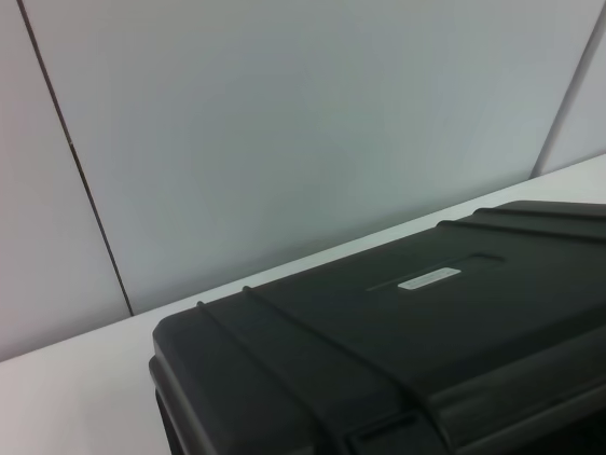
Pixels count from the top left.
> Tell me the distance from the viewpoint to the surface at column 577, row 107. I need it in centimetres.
~56.3 cm.
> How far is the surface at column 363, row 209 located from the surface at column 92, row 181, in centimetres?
~22.9 cm.
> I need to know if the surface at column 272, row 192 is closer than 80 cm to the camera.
Yes.
